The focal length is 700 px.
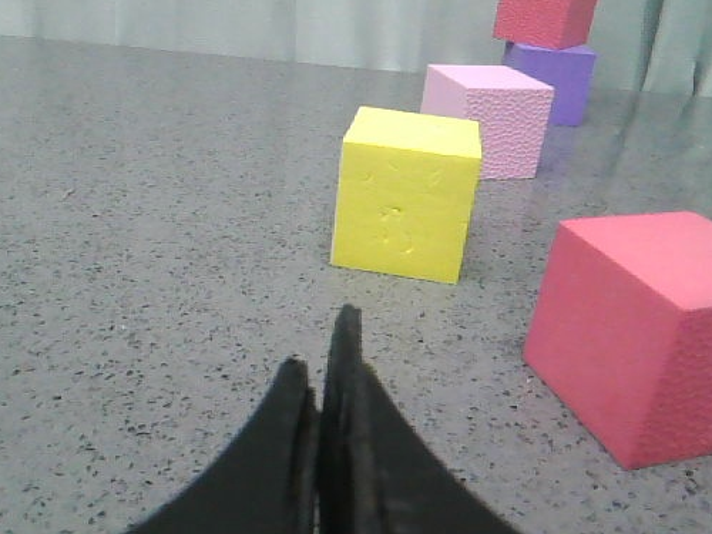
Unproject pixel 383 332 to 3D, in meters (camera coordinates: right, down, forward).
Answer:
(0.011, 0.026, 0.280)

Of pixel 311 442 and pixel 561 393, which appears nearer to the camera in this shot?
pixel 311 442

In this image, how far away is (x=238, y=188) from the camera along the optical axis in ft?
1.325

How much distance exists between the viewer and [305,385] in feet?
0.367

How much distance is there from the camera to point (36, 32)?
71.1cm

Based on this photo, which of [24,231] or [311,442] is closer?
[311,442]

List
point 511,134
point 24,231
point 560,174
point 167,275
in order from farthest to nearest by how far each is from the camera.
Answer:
1. point 560,174
2. point 511,134
3. point 24,231
4. point 167,275

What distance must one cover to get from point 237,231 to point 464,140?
0.399 ft

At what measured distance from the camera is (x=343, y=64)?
2.409 feet

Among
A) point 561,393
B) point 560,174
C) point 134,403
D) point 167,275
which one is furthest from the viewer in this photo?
point 560,174

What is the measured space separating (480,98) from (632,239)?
8.25 inches

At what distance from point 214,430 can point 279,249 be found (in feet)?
0.435

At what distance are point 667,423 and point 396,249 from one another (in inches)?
5.40

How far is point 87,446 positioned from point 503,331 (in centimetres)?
16.5

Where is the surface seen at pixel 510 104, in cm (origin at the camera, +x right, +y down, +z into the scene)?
(9.5, -10.0, 43.5)

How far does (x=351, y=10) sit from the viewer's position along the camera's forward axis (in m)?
0.710

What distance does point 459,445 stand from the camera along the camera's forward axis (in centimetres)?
22.6

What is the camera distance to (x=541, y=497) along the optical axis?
210 mm

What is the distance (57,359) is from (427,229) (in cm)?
16.1

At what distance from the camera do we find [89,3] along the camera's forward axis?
0.698 meters

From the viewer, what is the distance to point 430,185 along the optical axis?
0.303m

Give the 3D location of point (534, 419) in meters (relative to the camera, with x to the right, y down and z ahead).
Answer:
(0.061, 0.052, 0.242)

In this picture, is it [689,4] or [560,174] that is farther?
[689,4]
